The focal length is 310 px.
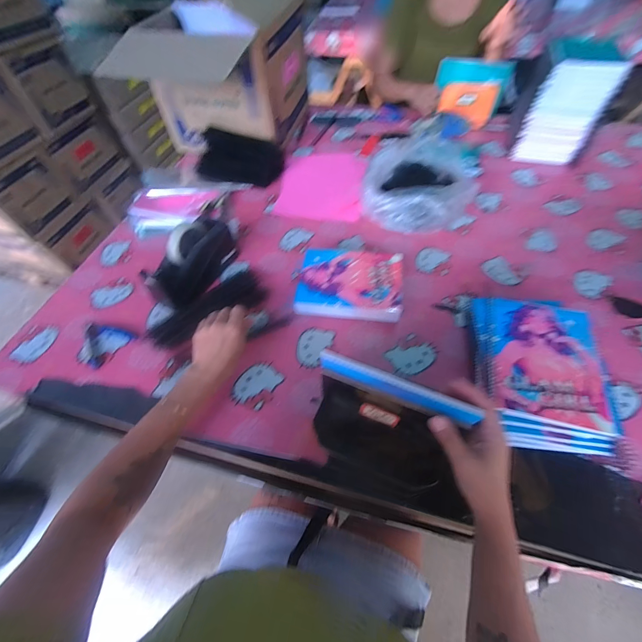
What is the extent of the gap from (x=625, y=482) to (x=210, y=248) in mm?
781

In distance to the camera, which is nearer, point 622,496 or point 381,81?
point 622,496

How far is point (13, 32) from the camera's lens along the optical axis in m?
1.346

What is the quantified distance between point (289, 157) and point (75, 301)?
70.5 cm

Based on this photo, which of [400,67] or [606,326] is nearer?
[606,326]

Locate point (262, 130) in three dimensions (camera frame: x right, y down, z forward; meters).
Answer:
(-0.164, -0.533, 0.866)

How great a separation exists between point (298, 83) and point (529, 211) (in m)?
0.831

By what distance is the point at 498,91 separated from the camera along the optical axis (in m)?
0.975

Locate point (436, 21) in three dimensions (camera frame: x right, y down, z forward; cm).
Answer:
(38.8, -100.6, 103.9)

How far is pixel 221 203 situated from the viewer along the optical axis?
2.678ft

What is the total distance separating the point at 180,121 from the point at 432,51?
2.998 feet

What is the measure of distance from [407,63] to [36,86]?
1675 millimetres

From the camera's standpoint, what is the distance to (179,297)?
610mm

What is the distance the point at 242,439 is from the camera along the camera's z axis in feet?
1.614

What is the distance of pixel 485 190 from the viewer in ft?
2.767

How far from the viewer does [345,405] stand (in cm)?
48.9

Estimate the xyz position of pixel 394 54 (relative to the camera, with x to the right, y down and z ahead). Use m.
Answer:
(0.281, -1.017, 1.178)

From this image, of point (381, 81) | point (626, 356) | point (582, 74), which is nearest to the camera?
point (626, 356)

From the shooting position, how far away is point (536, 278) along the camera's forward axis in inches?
25.74

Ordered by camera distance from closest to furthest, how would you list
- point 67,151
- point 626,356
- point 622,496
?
point 622,496 < point 626,356 < point 67,151

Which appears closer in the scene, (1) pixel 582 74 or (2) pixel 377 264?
(2) pixel 377 264

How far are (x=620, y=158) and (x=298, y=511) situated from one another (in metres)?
1.260

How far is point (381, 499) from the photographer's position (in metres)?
0.462
